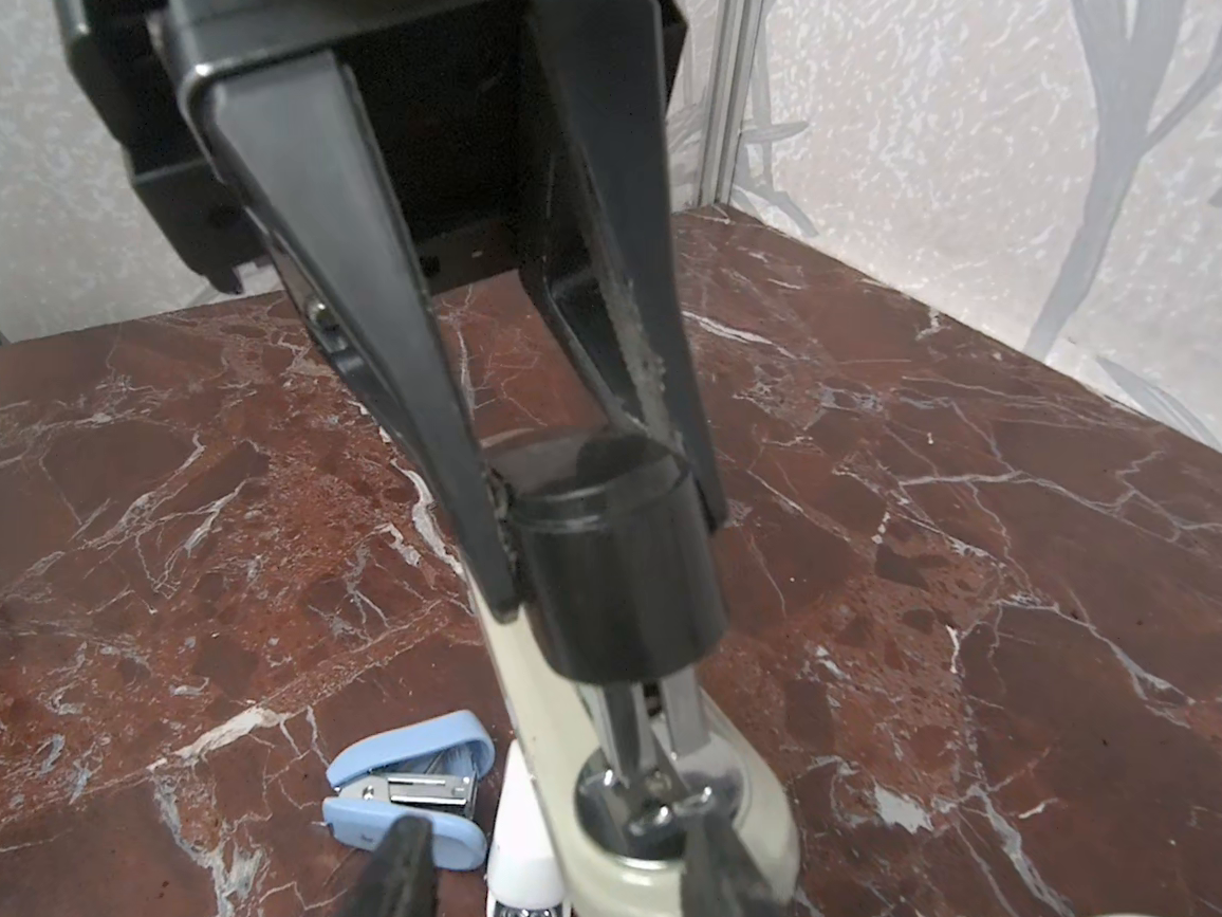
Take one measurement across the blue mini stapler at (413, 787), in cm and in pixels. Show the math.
Physical span ≈ 5.3 cm
Edges: (329, 782), (475, 791)
Apparent span = √((475 − 329)² + (791 − 782)²) = 146 px
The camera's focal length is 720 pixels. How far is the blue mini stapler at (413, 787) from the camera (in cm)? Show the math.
Distance from the camera = focal length × physical span / apparent span = 720 × 5.3 / 146 = 26.1 cm
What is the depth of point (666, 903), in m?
0.099
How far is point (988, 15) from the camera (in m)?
0.557
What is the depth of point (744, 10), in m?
0.739
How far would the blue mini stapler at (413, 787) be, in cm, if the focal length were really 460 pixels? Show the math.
Distance from the camera = focal length × physical span / apparent span = 460 × 5.3 / 146 = 16.7 cm
